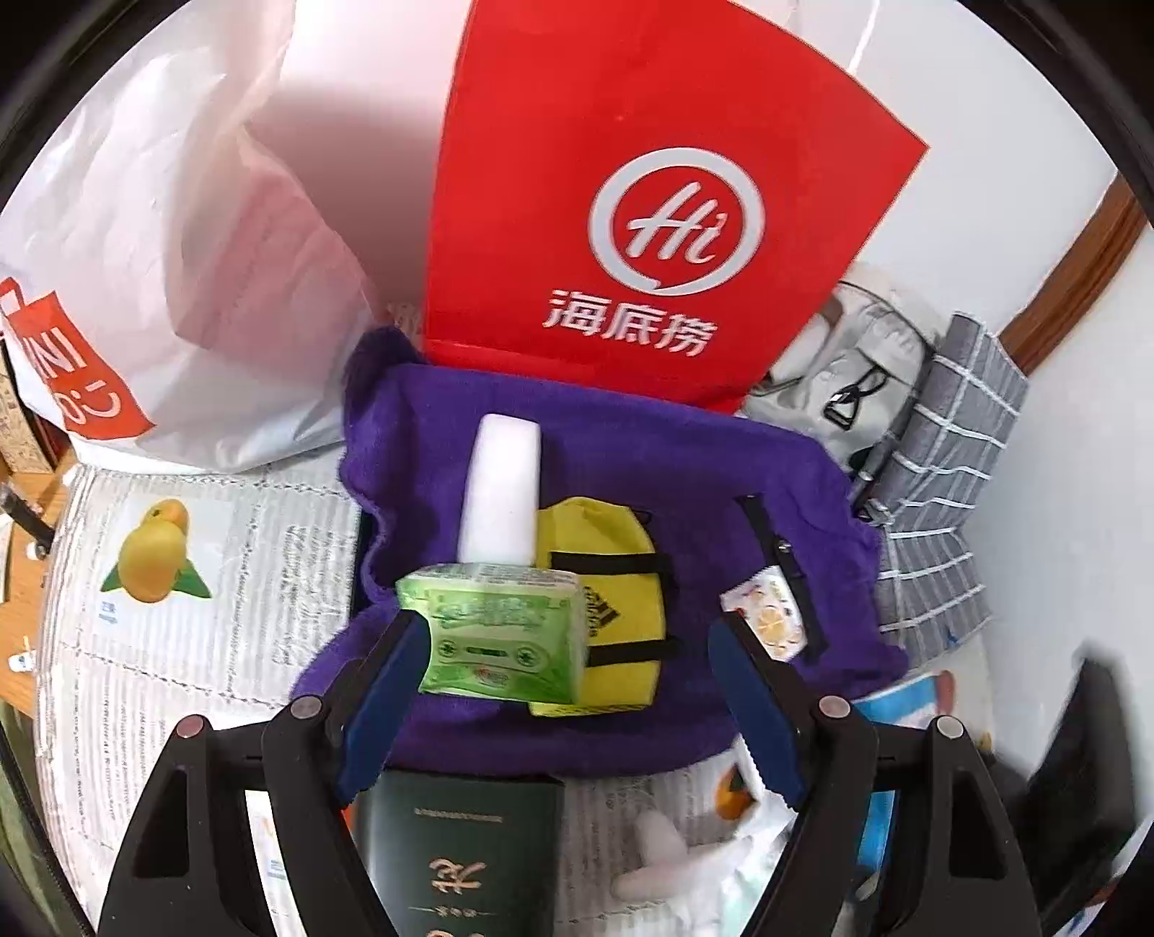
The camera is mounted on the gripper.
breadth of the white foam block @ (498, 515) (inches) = 1.3
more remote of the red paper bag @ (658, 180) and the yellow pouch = yellow pouch
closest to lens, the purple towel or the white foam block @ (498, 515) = white foam block
